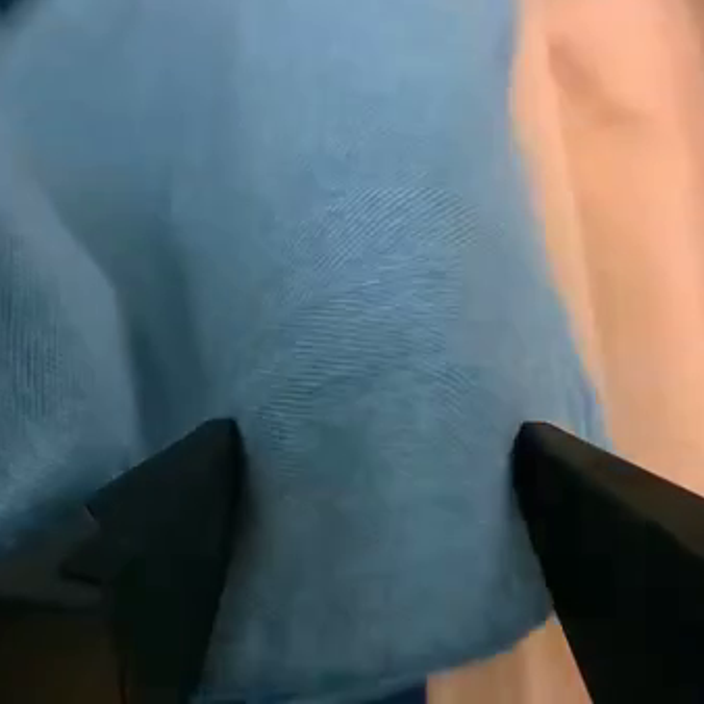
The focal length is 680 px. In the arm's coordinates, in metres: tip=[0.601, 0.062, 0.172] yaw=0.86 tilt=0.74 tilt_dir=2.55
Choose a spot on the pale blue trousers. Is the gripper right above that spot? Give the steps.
Pale blue trousers: at (313, 286)
Spot straight below the gripper: (381, 454)
Gap right in the picture ≈ -0.010 m
Gap up in the picture ≈ 0.027 m
Picture right, in the arm's axes = (cos(yaw), sin(yaw)) = (cos(0.86), sin(0.86)) = (0.652, 0.758)
Picture up, in the arm's axes = (-sin(yaw), cos(yaw)) = (-0.758, 0.652)
Move = gap right · picture right + gap up · picture up = -0.010 · (0.652, 0.758) + 0.027 · (-0.758, 0.652) = (-0.027, 0.010) m
Target = tip + move = (0.601, 0.062) + (-0.027, 0.010) = (0.574, 0.072) m
Length of the move = √((-0.027)² + 0.010²) = 0.029 m
Lined up (within 0.02 m)? 0.029 ≥ 0.02, so no
